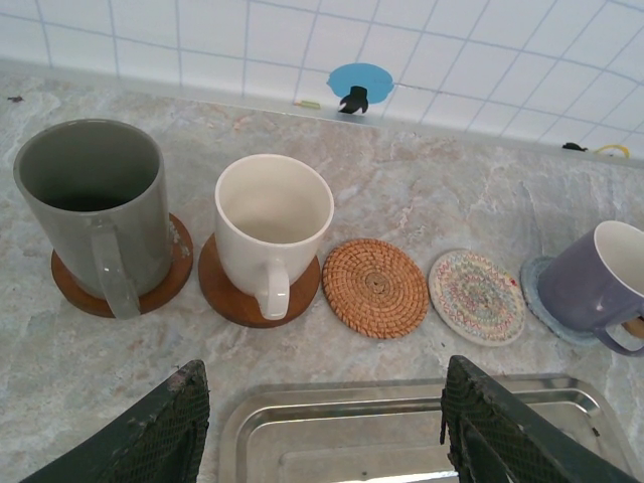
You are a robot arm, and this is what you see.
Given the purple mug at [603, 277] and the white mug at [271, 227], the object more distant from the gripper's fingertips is the purple mug.
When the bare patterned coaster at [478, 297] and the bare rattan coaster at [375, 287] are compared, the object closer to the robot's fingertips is the bare rattan coaster.
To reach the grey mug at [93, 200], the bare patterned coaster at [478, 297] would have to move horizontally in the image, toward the left.
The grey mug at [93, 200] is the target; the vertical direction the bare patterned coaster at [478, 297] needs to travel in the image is up.
